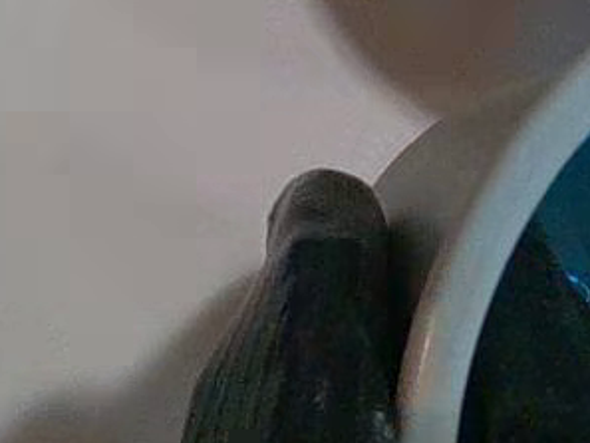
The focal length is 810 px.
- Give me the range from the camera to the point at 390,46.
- about 19.4 centimeters
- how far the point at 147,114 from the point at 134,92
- about 0.7 centimeters
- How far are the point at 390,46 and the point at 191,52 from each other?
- about 4.8 centimeters
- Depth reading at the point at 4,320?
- about 15.7 centimeters
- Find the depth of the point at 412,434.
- about 6.3 centimeters
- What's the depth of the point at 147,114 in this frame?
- about 17.8 centimeters
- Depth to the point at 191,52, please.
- about 18.7 centimeters
